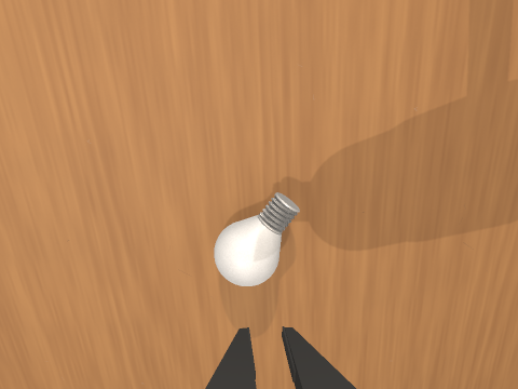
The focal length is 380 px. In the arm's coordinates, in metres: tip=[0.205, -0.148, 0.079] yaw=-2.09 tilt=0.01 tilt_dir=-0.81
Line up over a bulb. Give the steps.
Bulb: pixel (254, 243)
Where the gripper would land: (252, 267)
Gap right in the image ≈ 0.001 m
Gap up in the image ≈ 0.011 m
Image right, in the arm's axes = (cos(yaw), sin(yaw)) = (cos(-2.09), sin(-2.09)) = (-0.496, -0.868)
Image up, in the arm's axes = (-sin(yaw), cos(yaw)) = (0.868, -0.496)
Move = gap right × image right + gap up × image up = 0.001 × (-0.496, -0.868) + 0.011 × (0.868, -0.496) = (0.009, -0.006) m
Goal = tip + move = (0.205, -0.148) + (0.009, -0.006) = (0.214, -0.154) m
Distance to move = √(0.009² + (-0.006)²) = 0.011 m
Lined up to begin with (within 0.02 m)? 0.011 < 0.02, so yes
